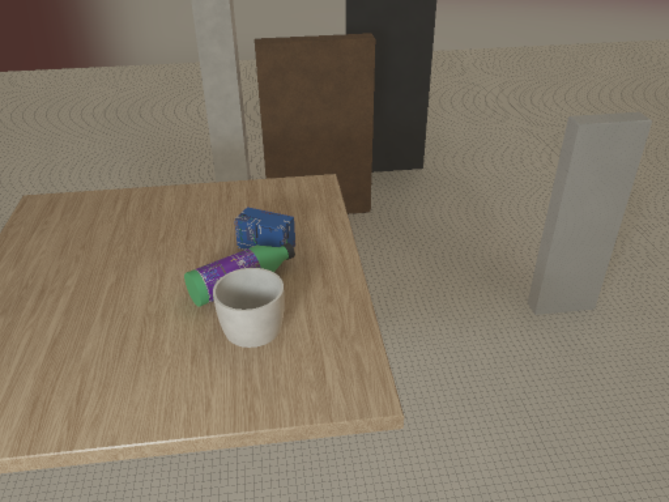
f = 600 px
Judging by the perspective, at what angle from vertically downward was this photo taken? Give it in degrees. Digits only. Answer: 55
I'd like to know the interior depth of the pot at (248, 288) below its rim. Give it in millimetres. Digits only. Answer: 78
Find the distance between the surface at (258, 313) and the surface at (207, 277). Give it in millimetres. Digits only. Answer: 153
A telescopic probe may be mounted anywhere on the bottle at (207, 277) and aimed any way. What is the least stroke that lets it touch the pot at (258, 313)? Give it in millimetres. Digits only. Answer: 30
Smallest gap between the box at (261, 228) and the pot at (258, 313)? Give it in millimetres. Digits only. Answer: 145
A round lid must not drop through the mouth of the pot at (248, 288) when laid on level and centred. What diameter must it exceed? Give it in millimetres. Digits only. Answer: 103
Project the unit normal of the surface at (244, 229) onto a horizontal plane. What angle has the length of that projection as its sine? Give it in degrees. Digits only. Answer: 89
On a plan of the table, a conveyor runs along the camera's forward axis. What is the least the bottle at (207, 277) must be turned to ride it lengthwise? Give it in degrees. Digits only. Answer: 54
